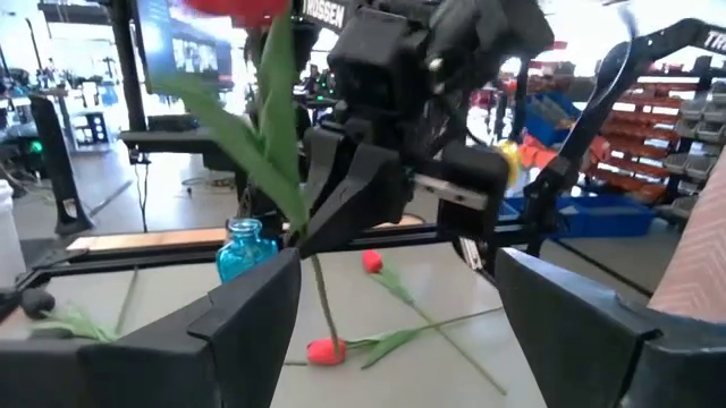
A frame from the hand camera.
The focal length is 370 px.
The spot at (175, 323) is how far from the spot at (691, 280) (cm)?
Around 237.5 cm.
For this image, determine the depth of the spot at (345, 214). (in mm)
About 220 mm from the camera.
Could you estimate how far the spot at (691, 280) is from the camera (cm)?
Close to 177.0 cm.
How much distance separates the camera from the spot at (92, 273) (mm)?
Maybe 602 mm.
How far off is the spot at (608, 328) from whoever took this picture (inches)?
Roughly 2.5 in.
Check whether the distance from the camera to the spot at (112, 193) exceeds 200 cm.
yep
